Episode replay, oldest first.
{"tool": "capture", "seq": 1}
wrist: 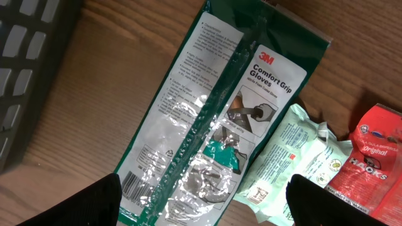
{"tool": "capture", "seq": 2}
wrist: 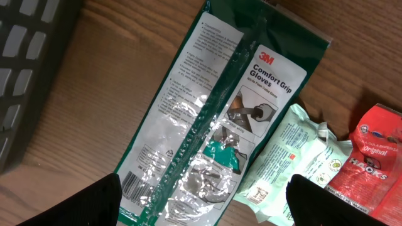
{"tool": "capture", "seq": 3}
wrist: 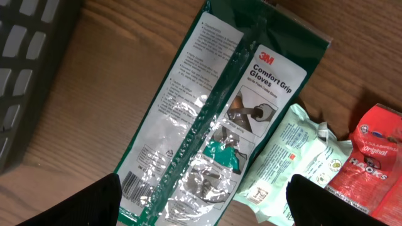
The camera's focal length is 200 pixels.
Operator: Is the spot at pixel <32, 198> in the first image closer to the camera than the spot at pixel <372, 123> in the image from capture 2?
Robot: no
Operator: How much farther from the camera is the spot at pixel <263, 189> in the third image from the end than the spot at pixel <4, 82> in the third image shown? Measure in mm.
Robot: 49mm
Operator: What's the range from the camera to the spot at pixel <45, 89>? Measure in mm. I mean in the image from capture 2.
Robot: 231mm
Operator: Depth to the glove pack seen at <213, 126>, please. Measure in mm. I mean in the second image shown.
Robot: 220mm
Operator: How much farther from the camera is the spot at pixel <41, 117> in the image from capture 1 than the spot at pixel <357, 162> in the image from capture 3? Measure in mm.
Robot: 37mm
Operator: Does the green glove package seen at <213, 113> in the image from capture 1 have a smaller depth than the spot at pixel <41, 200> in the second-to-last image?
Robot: yes
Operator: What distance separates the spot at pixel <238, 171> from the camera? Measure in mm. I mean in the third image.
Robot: 225mm
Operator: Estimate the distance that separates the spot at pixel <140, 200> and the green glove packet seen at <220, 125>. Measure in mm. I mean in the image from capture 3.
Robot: 129mm
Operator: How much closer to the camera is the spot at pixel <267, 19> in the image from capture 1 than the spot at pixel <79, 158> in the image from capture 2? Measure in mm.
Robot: 35mm
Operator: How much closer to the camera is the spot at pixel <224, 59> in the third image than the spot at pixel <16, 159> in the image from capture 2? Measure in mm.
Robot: 33mm
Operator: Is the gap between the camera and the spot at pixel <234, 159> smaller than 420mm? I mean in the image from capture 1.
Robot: yes
